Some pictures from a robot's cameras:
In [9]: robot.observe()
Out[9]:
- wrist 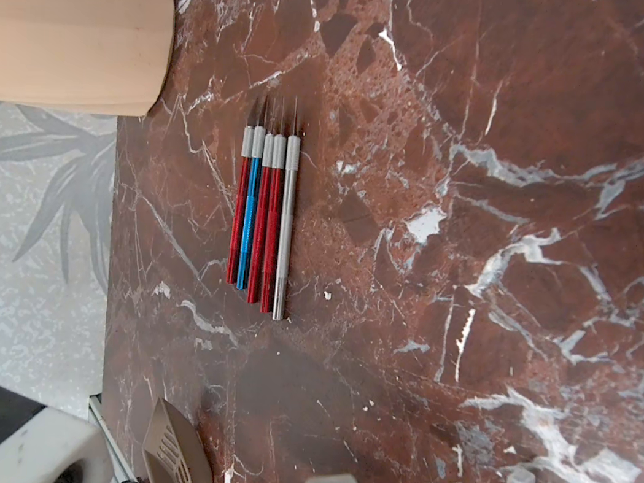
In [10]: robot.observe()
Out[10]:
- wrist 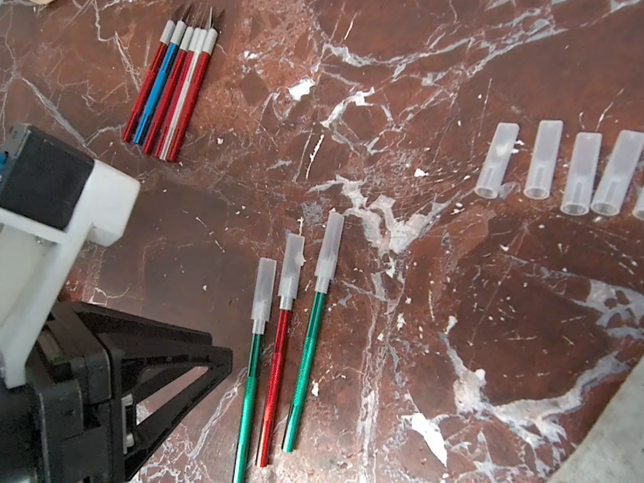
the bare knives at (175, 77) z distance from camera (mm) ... 386
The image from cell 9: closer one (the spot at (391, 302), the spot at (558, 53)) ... spot at (558, 53)
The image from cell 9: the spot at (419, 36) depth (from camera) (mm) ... 212
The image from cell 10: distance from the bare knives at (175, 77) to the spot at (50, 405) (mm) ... 307
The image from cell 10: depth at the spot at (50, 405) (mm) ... 150
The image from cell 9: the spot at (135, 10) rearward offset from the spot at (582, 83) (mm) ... 262
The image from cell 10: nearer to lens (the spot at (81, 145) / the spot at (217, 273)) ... spot at (217, 273)
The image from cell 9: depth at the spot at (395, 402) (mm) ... 208
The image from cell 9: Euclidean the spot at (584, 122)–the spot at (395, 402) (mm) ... 142
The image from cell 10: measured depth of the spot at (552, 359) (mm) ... 205
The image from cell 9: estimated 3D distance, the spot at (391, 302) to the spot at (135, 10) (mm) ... 377
